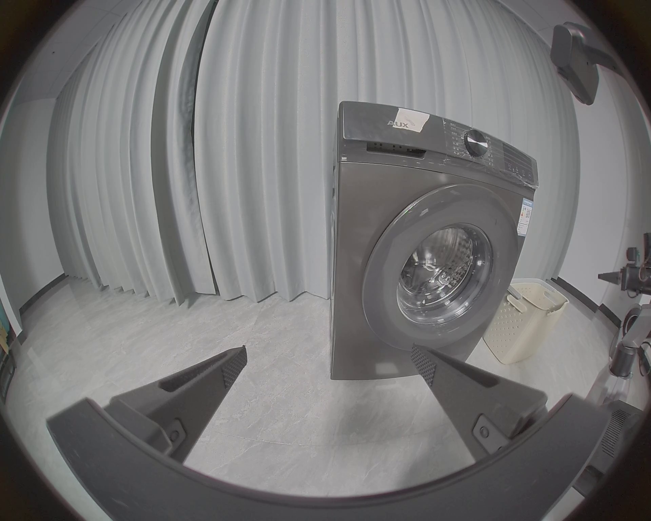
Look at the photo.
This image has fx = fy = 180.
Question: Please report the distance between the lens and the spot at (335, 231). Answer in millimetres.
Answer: Looks like 371 mm.

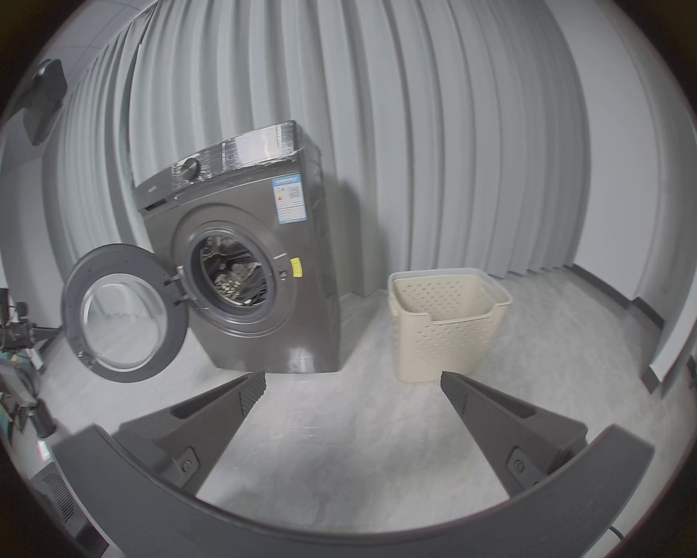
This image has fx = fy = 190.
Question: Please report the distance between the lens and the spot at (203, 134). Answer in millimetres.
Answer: Looks like 687 mm.

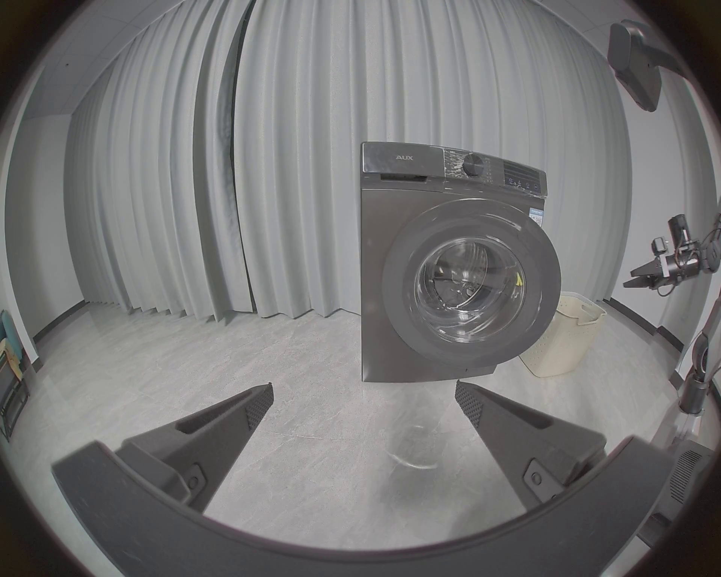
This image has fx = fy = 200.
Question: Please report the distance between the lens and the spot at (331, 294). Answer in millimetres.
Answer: Looks like 1202 mm.

